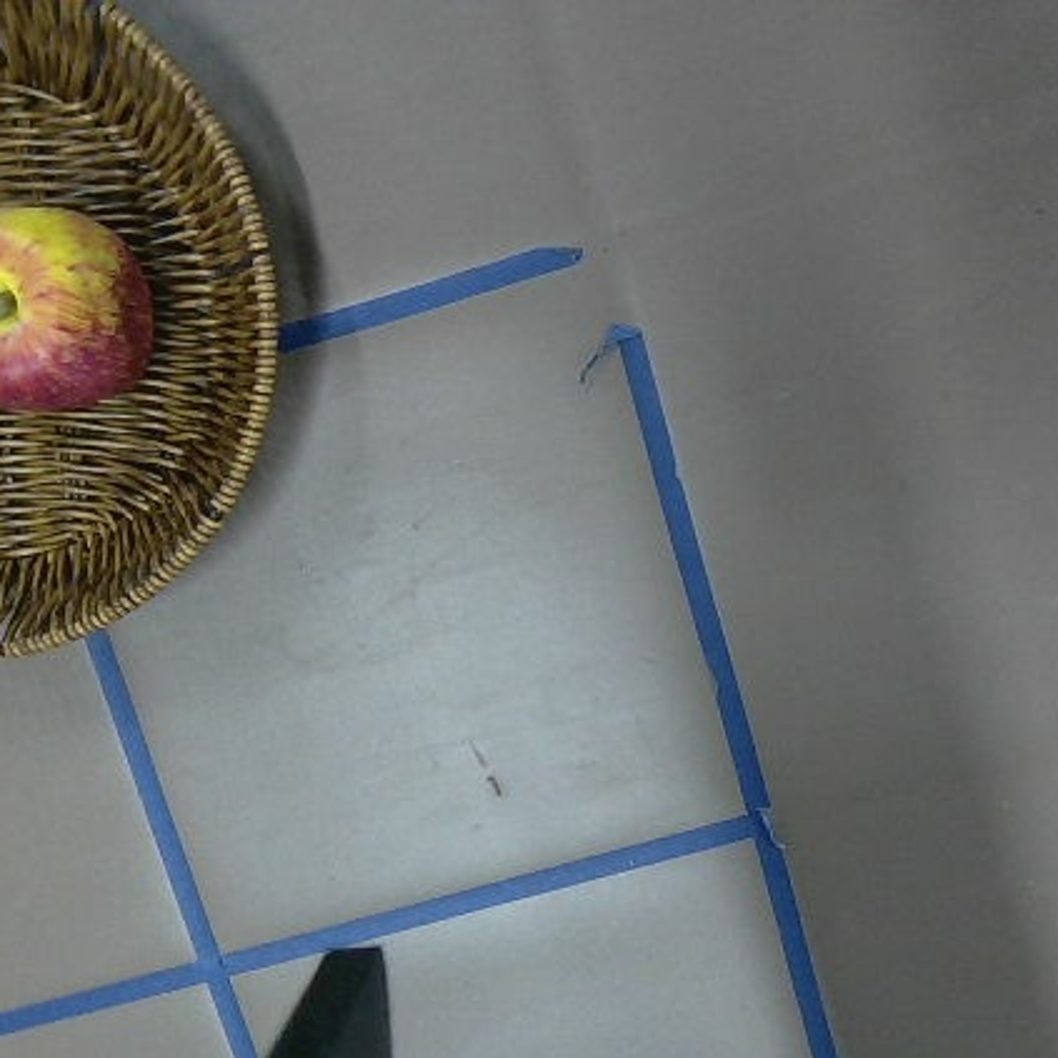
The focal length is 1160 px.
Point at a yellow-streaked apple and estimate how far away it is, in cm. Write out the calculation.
Location: (33, 306)
Edges: (32, 206), (32, 408)
Size in pixels = 408 - 206 = 202 px
Real size: about 6.7 cm
Depth = focal length * real size / size in pixels = 1160 * 6.7 / 202 = 38.5 cm
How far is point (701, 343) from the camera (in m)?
0.439
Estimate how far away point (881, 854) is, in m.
0.466
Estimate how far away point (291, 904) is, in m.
0.473
